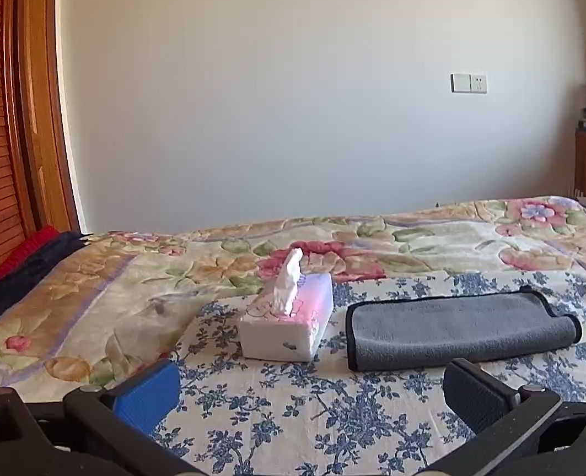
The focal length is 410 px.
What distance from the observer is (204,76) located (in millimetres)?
1695

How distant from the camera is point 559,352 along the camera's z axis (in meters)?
0.40

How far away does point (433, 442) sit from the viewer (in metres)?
0.31

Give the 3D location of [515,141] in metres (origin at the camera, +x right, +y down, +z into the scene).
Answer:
(1.017, -0.466, 1.669)

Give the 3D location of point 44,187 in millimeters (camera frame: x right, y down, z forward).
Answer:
(-1128, -249, 1611)

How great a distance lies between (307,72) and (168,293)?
1.26 meters

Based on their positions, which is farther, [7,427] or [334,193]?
[334,193]

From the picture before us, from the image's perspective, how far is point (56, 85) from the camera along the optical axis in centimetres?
165.7

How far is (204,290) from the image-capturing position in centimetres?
76.3

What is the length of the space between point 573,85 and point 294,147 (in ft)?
4.61

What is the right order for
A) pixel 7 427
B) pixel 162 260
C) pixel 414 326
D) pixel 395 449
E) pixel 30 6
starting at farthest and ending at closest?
pixel 30 6
pixel 162 260
pixel 414 326
pixel 395 449
pixel 7 427

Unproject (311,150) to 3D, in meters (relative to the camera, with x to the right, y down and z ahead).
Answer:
(0.079, -0.384, 1.767)

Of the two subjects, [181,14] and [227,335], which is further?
[181,14]

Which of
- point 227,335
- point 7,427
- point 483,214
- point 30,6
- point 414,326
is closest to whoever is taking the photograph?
point 7,427

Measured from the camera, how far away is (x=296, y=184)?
1816 millimetres

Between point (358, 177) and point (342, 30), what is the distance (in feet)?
2.17

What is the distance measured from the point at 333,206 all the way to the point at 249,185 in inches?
15.28

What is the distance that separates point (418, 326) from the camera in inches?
19.81

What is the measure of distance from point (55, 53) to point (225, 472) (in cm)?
204.9

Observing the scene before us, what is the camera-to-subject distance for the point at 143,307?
70.8cm

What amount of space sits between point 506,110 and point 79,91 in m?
2.02

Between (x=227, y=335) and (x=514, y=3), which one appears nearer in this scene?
(x=227, y=335)

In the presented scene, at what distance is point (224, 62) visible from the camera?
1675 millimetres
